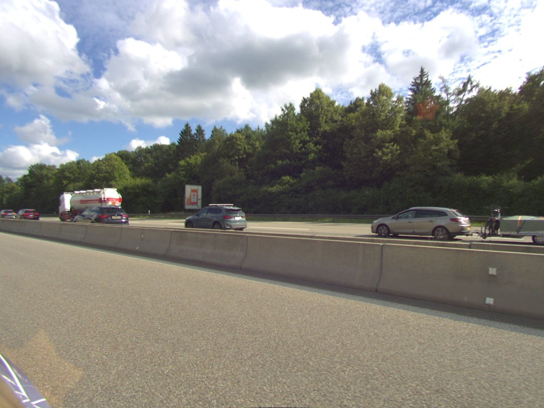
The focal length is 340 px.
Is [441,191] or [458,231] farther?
[441,191]

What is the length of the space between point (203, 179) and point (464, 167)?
165ft

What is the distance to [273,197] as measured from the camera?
1816 inches

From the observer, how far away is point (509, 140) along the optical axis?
121 feet

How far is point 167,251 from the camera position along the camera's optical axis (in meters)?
10.5

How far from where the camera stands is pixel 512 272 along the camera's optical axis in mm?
4629

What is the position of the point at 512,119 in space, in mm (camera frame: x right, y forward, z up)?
(26877, 37107, 9144)

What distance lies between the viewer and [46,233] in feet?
62.6

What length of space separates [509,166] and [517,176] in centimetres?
924

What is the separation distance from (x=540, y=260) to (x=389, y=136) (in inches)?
1420

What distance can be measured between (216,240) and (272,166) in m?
42.1

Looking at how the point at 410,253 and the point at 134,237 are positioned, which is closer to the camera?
the point at 410,253

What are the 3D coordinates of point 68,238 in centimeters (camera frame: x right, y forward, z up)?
(-980, 1658, -161)

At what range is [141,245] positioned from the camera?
11.7 m

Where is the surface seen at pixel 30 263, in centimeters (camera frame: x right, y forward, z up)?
(-683, 978, -163)

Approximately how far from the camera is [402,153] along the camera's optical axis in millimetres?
39248

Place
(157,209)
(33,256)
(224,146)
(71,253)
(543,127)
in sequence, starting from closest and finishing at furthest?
(33,256) → (71,253) → (543,127) → (224,146) → (157,209)

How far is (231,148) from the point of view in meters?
66.4

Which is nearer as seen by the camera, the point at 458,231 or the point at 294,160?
the point at 458,231

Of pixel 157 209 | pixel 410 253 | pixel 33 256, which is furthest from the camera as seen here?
pixel 157 209

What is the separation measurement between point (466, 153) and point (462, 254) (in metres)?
39.3

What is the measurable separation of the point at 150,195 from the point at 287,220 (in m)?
45.7

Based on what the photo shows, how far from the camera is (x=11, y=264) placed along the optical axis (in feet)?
31.8
